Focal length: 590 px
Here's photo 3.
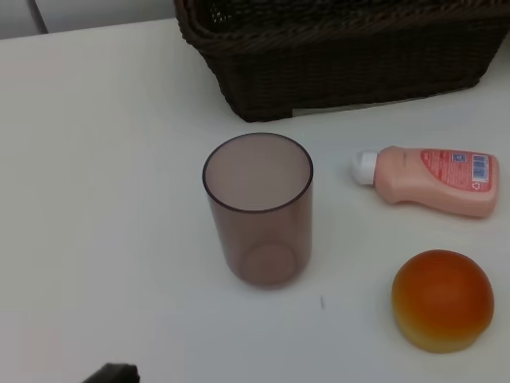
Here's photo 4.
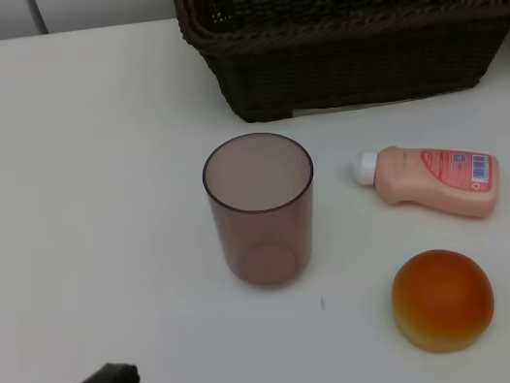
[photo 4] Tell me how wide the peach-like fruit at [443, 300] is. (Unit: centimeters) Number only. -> 6.6
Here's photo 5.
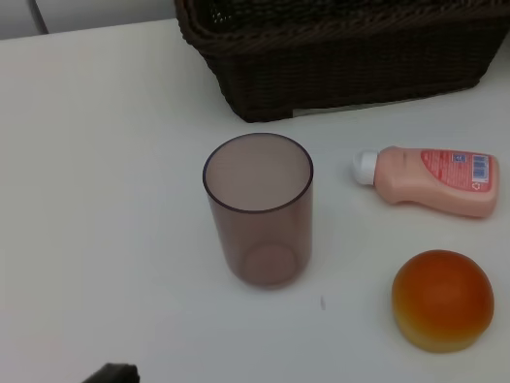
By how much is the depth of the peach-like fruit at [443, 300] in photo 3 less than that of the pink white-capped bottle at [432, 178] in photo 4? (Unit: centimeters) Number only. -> 7.6
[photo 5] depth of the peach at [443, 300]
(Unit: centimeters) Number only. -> 37.5
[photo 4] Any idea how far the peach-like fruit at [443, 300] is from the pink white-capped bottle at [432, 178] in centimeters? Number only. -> 11.4
